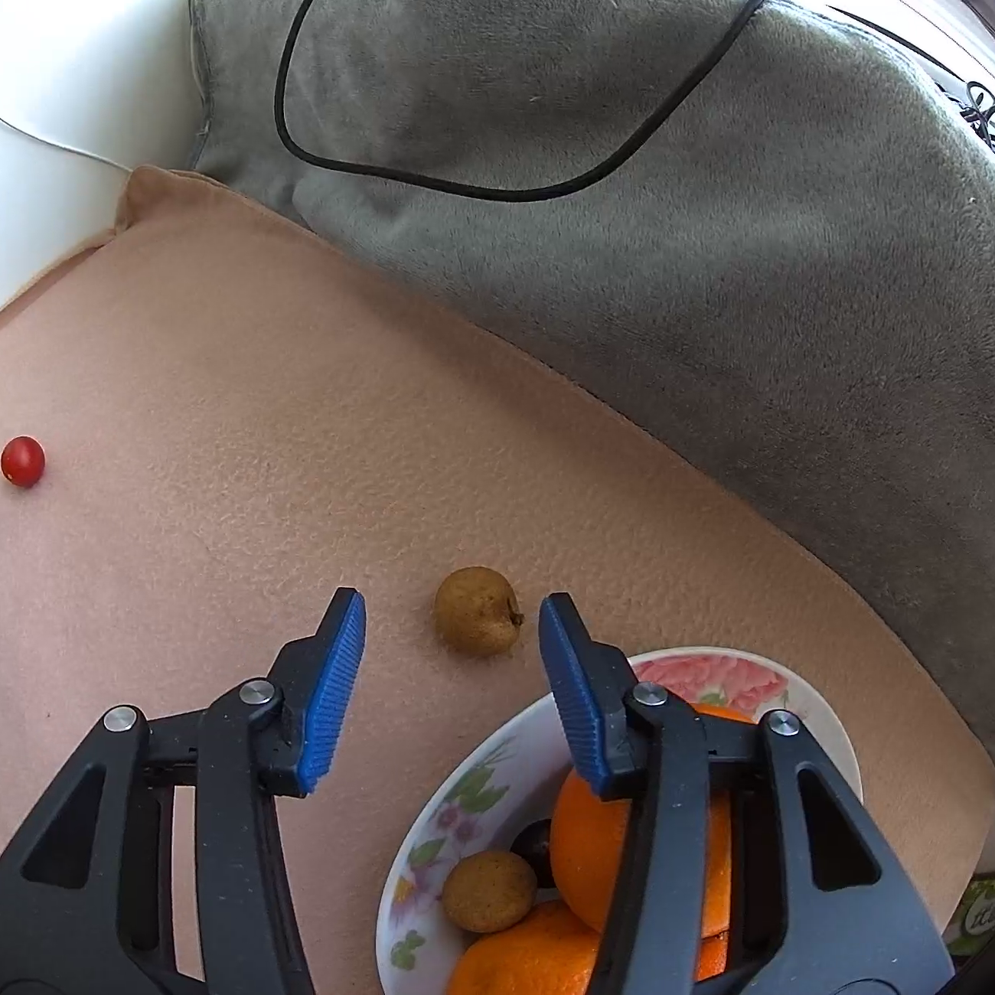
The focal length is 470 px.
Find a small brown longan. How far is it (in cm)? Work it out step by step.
Location: (475, 609)
Edges: (432, 611), (521, 611)
Apparent size = 521 - 432 = 89 px
Real size ≈ 2.8 cm
Depth = focal length × real size / apparent size = 470 × 2.8 / 89 = 14.8 cm
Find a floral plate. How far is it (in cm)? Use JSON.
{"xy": [735, 674], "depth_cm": 12.5}
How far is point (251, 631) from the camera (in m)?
0.151
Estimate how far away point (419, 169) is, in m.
0.166
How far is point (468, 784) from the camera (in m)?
0.109
